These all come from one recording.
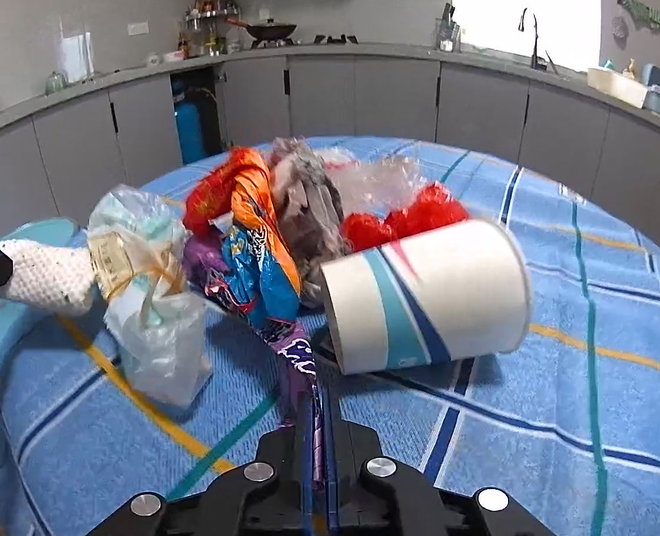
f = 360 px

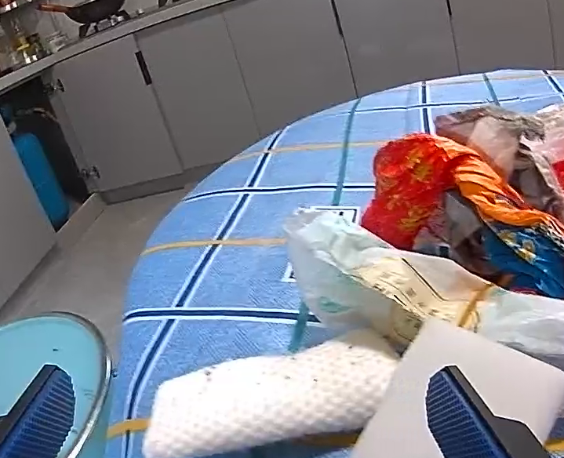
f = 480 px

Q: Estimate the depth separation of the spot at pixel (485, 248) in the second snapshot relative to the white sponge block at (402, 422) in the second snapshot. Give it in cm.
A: 7.2
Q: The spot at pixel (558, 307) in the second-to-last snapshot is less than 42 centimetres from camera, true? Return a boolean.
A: True
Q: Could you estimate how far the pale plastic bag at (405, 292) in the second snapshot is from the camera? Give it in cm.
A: 18.5
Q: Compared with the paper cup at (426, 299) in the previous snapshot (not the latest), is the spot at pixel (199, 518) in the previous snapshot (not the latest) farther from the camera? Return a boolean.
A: False
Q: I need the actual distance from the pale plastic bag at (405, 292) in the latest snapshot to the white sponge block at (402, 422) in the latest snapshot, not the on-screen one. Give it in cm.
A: 6.1
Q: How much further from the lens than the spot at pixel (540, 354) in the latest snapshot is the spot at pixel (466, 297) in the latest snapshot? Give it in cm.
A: 3.4
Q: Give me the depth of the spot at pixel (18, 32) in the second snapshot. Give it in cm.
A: 226.3
